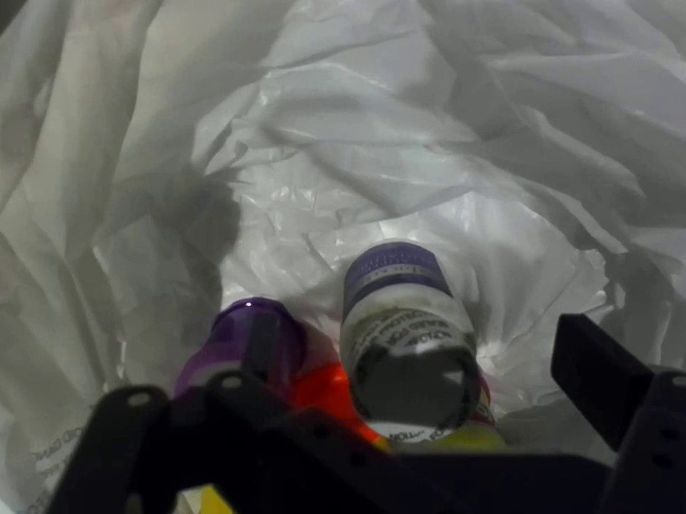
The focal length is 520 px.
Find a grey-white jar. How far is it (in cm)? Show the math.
Position in the image: (410, 335)
Opposite edges: (343, 369), (473, 336)
Span in the image = sqrt((473 - 343)^2 + (369 - 336)^2) = 134 px
True span: about 4.2 cm
Depth = focal length * true span / span in the image = 520 * 4.2 / 134 = 16.3 cm
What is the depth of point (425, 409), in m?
0.161
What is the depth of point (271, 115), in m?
0.194
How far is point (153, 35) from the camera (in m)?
0.210
